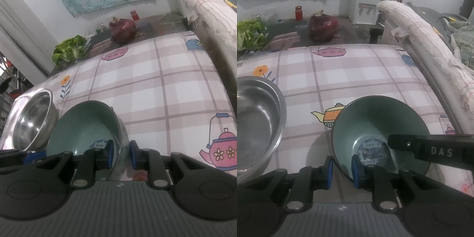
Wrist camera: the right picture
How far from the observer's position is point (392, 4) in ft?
1.59

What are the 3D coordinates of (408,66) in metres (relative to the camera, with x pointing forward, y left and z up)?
(0.344, -0.127, 0.122)

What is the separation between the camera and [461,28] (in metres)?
0.43

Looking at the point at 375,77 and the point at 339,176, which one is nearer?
the point at 339,176

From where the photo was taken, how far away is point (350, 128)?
0.19 meters

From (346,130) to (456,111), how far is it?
244 mm

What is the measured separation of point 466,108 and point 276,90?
0.33 metres

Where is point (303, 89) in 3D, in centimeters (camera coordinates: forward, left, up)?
(25.7, 8.7, 5.1)

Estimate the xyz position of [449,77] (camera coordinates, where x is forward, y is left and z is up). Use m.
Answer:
(0.289, -0.207, 0.089)

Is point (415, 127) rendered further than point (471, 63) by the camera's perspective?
No

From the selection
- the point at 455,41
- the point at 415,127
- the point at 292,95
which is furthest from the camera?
the point at 455,41

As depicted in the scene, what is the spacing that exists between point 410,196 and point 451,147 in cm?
6.0

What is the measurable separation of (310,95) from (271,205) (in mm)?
217

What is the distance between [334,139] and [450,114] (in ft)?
0.85

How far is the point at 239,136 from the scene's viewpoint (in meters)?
0.18

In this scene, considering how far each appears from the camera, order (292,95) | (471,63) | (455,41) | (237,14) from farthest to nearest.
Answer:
(237,14) → (455,41) → (471,63) → (292,95)

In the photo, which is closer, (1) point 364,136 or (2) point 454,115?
(1) point 364,136

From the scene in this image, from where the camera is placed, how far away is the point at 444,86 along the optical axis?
12.16 inches

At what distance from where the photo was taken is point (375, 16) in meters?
1.48

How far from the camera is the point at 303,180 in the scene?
0.08 meters

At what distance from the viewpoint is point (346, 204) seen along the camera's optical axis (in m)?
0.06

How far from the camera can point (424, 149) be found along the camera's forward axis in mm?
128

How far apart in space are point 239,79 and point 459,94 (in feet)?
1.33
